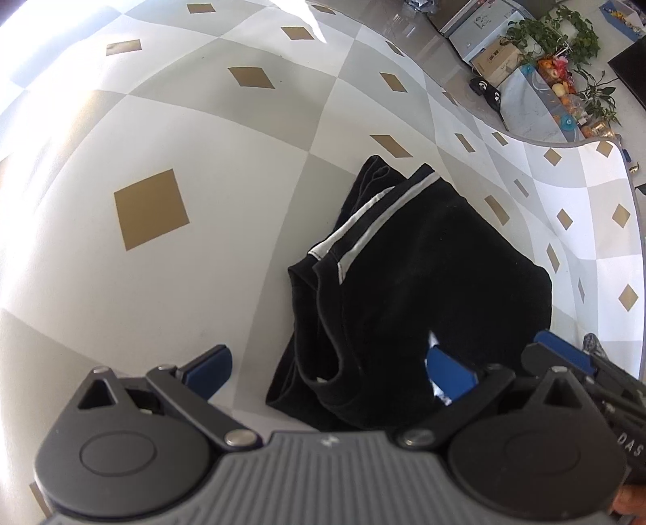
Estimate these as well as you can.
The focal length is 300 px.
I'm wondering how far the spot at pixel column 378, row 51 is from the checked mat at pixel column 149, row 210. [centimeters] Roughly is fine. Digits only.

50

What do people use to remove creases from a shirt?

An iron or steamer

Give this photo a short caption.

Gripper near folded black clothing

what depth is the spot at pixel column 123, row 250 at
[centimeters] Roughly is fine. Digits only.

14

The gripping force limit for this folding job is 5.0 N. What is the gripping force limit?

The gripping force limit is 5.0 N.

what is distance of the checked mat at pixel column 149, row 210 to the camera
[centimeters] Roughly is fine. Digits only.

16

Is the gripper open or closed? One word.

Open

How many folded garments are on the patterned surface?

There is one folded garment on the patterned surface.

